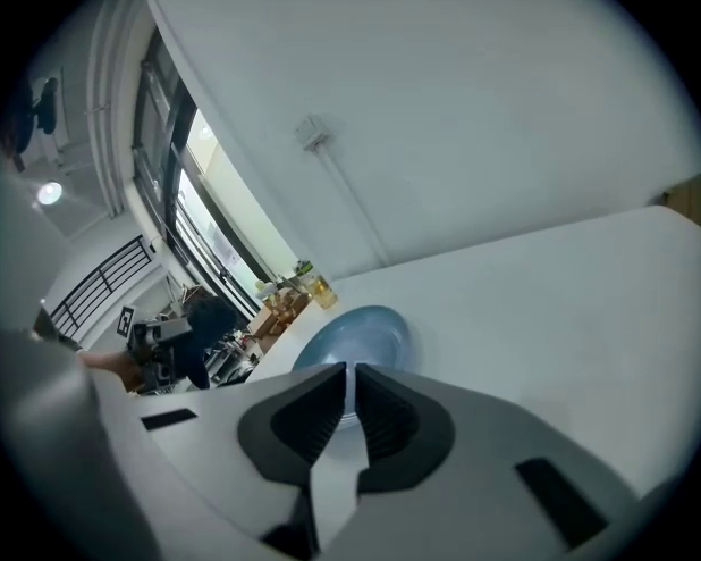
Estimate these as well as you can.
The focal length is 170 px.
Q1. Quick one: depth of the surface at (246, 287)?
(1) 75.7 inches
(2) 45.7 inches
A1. (1)

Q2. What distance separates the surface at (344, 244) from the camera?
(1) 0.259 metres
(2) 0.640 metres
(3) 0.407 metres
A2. (2)

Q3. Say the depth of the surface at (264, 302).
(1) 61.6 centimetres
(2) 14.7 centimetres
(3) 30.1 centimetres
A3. (1)

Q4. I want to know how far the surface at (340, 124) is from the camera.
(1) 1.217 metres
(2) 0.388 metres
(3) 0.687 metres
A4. (2)

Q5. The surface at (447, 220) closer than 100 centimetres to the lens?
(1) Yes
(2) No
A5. (1)

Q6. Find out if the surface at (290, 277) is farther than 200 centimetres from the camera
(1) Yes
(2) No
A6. (2)

